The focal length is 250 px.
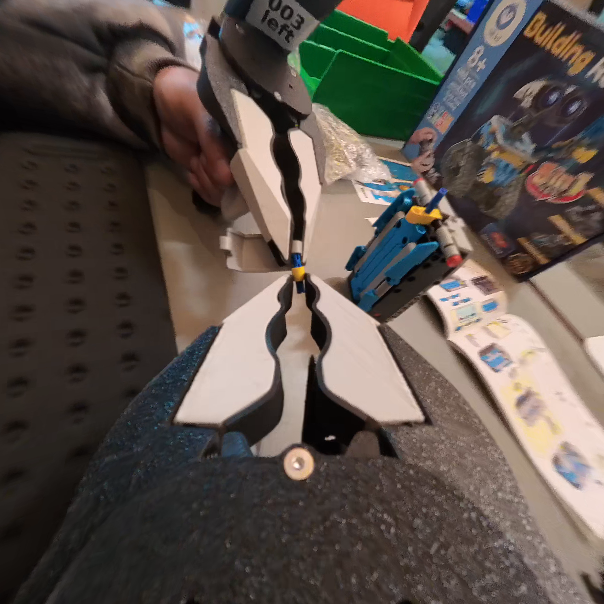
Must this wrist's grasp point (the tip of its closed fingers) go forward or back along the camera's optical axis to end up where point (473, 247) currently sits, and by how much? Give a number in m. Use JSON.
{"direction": "forward", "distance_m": 0.248}

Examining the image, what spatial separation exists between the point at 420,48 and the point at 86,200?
1220 mm

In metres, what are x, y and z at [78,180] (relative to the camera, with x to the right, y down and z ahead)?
(-0.175, -0.095, 0.199)

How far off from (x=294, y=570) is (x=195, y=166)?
0.797 feet

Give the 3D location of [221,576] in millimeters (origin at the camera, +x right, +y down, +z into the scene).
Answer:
(-12, 42, 38)

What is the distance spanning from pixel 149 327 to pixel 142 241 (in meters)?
0.075

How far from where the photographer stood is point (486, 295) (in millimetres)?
310

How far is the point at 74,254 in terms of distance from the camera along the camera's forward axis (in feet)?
0.556

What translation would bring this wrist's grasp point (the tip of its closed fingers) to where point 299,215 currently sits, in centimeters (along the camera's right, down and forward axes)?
(-0.1, -3.8, 0.4)

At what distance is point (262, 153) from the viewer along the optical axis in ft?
0.474

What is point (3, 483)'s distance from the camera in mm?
111

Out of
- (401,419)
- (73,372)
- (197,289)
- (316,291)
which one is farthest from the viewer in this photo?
(197,289)

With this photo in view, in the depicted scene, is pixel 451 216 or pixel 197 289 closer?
pixel 451 216

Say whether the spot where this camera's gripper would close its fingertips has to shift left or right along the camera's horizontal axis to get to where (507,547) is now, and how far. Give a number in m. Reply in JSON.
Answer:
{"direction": "right", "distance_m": 0.034}

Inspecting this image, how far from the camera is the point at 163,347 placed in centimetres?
16.5

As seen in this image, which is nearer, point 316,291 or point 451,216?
point 316,291

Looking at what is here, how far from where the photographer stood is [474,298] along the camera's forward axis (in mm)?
301

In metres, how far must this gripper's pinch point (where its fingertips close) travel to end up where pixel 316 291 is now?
0.038

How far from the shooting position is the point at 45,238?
0.554 feet

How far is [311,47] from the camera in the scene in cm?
48.1

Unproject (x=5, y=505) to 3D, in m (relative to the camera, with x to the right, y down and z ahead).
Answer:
(-0.126, 0.086, 0.108)

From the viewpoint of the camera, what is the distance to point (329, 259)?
0.280 m

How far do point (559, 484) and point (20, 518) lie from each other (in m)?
0.369

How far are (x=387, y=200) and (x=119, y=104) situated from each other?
33.1cm

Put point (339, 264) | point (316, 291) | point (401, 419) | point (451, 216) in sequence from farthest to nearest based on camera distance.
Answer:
point (339, 264)
point (451, 216)
point (316, 291)
point (401, 419)

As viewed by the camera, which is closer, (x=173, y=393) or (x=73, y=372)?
(x=173, y=393)

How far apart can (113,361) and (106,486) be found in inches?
4.64
